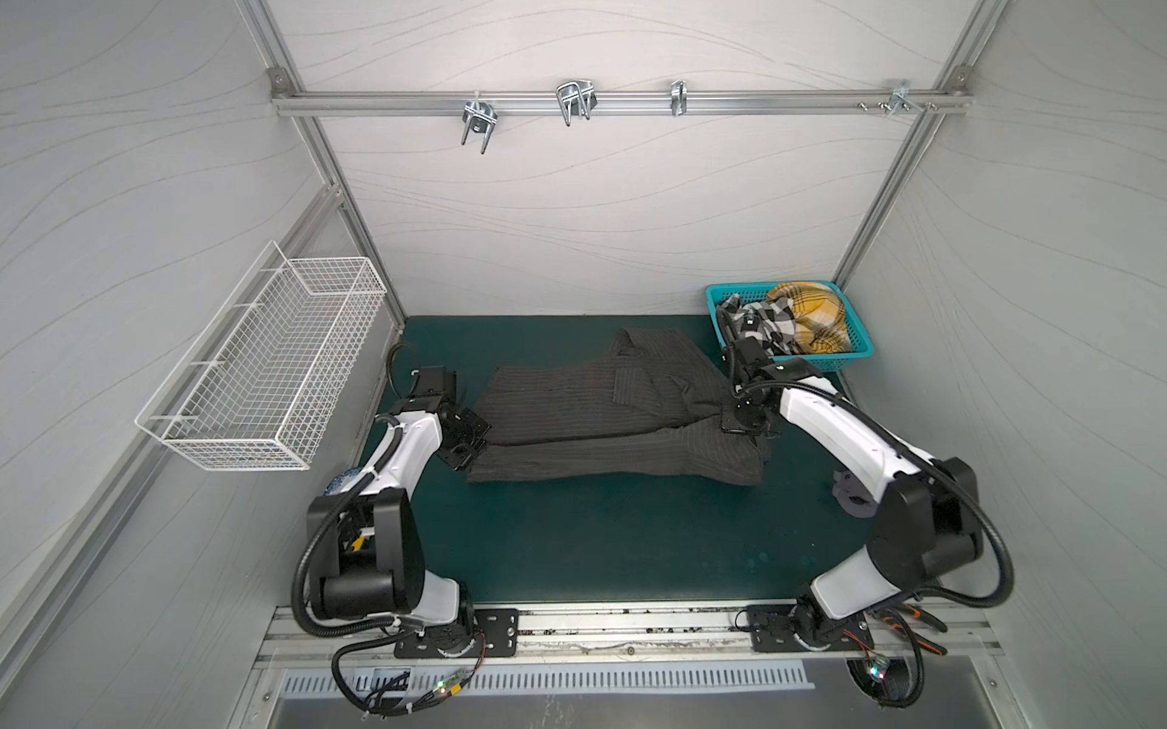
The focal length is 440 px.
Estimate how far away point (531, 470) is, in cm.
91.2
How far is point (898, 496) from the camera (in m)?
0.442
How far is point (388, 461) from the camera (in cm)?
51.4
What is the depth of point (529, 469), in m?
0.906
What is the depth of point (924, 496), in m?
0.443
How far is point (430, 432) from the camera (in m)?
0.606
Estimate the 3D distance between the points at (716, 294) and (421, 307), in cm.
81.0
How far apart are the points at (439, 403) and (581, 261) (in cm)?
60.7
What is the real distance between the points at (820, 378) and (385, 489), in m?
0.559
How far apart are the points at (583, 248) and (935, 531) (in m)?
0.897
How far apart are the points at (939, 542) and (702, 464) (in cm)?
44.9
